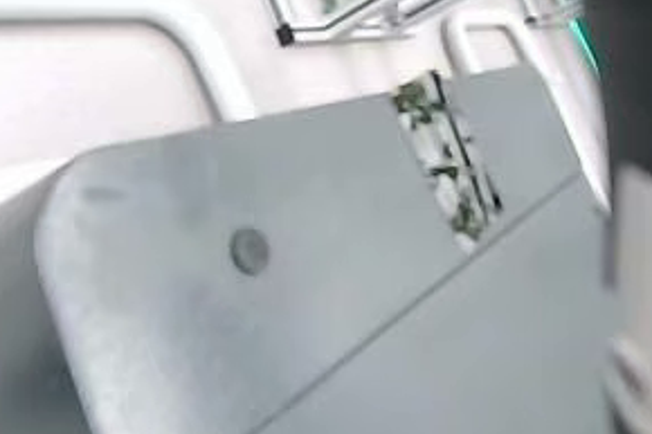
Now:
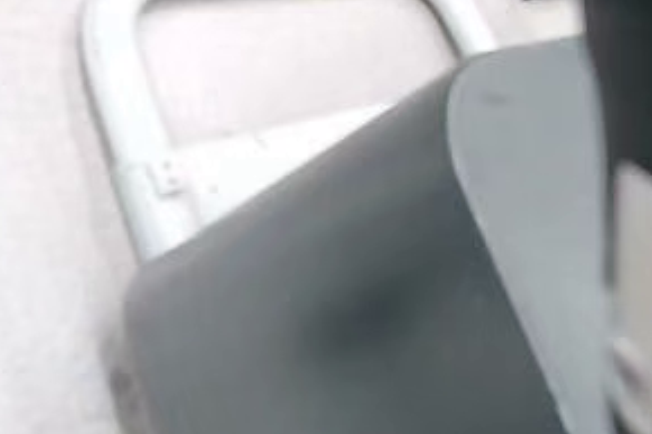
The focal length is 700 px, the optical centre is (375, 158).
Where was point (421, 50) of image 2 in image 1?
[168, 93]
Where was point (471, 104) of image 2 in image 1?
[75, 200]
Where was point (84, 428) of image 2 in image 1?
out of view
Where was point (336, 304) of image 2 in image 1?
out of view
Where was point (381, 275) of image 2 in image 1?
out of view
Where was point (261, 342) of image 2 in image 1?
out of view
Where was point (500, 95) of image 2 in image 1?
[106, 193]
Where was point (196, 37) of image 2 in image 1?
out of view
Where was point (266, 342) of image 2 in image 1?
out of view
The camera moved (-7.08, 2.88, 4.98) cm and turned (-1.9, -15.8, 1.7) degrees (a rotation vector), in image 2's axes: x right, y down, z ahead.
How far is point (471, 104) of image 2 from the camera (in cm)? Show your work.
In image 1: (75, 200)
Lens distortion: small
Corrected for the turn = (75, 200) rotated by (1.9, 15.8, -1.7) degrees = (285, 180)
Disparity in x = 285 - 471 = -186 px
Pixels from centre = 285 - 375 = -90 px
Depth = (focal length · move right - pixels from centre · move ahead) / disparity = (700 · (-7.08) - (-90) · 4.98) / (-186) = (-4956 - (-448.2)) / (-186) = -4507.8 / (-186) = 24.2 cm
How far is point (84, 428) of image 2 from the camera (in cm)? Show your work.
In image 1: out of view, so can't triangulate
Depth ≈ 49.6 cm
